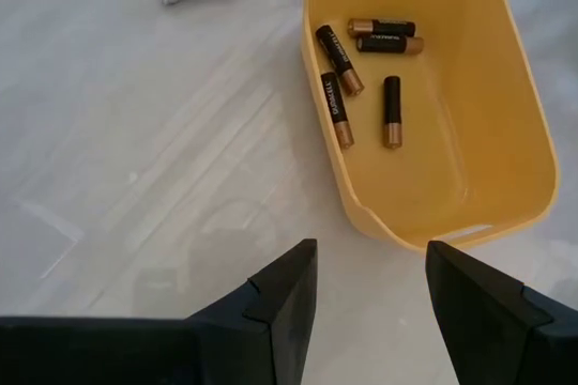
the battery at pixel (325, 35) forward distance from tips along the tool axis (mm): 124
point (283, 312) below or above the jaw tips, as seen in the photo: below
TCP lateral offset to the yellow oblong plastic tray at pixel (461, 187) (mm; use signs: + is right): 73
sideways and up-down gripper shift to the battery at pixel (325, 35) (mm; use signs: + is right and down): [-13, -74]
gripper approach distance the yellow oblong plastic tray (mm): 112
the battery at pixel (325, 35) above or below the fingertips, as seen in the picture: above
